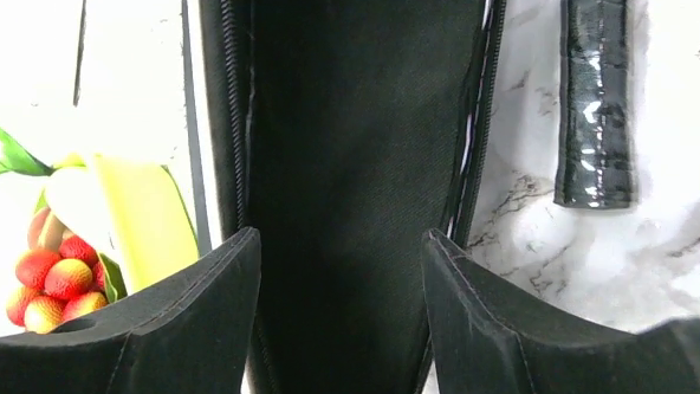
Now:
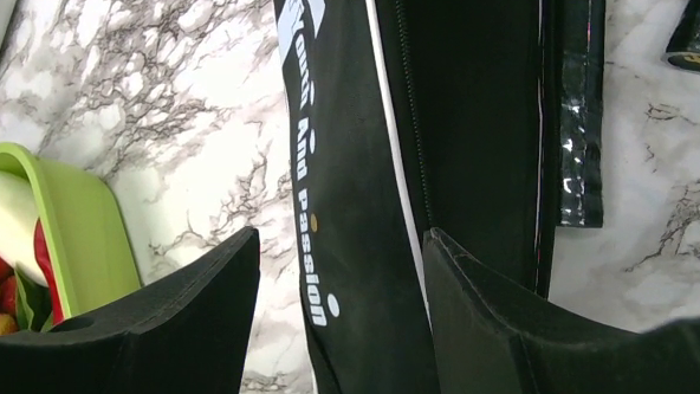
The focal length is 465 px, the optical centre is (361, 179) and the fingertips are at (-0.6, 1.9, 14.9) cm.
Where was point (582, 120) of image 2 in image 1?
[599, 75]
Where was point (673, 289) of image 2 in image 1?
out of view
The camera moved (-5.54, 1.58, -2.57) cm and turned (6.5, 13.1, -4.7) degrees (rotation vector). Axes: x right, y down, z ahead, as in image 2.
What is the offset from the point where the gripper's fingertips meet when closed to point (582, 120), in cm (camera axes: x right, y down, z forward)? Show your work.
Same point in image 1: (599, 75)
Lens distortion: small
With the camera's turn undone = (599, 75) rotated by (-6.5, -13.1, 4.7) degrees = (479, 149)
Disparity in x = 479 − 582 = -103 px
Pixels from centre = 479 − 361 = 118 px
Depth = (focal length × move right − pixels from centre × move ahead) ÷ disparity = (465 × (-5.54) − 118 × (-2.57)) ÷ (-103) = (-2576.1 − (-303.26)) ÷ (-103) = -2272.84 ÷ (-103) = 22.1 cm
Right of the camera = (x − centre x) × depth ÷ focal length = (582 − 361) × 22.1 ÷ 465 = 10.5 cm
Down from the camera = (y − centre y) × depth ÷ focal length = (120 − 179) × 22.1 ÷ 465 = -2.8 cm
From the fingertips = (right, down, depth) − fingertips = (10.5, -2.8, 22.1) − (-0.6, 1.9, 14.9) = (11.1, -4.7, 7.2) cm
If I closed now, would that point be between the fingertips? no
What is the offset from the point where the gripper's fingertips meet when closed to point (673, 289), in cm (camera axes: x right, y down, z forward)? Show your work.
Same point in image 1: out of view, so can't triangulate
Depth by eye ≈ 22.2 cm
Right of the camera ≈ 15.1 cm
Down from the camera ≈ 5.3 cm
From the fingertips = (right, down, depth) − fingertips = (15.1, 5.3, 22.2) − (-0.6, 1.9, 14.9) = (15.7, 3.4, 7.3) cm
If I closed now, would that point be between the fingertips? no
